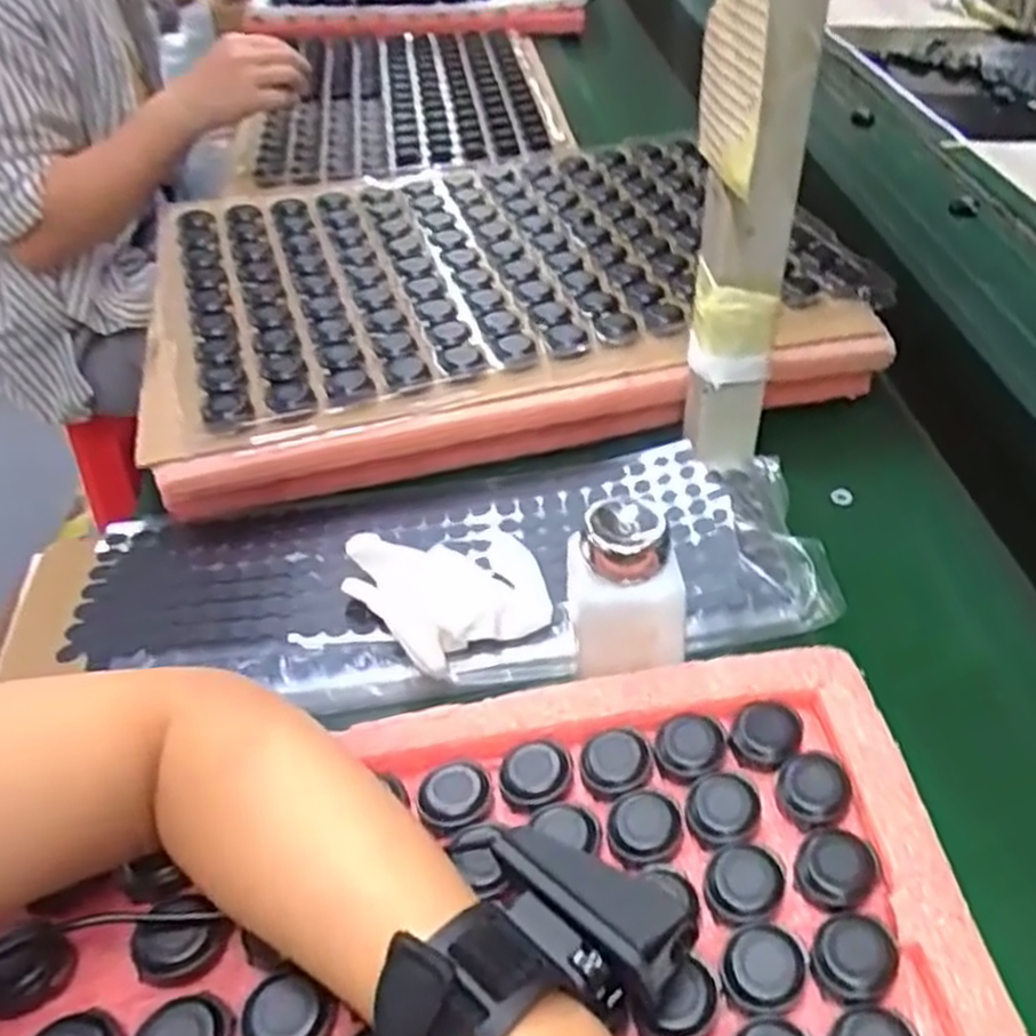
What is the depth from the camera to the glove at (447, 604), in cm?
50.3
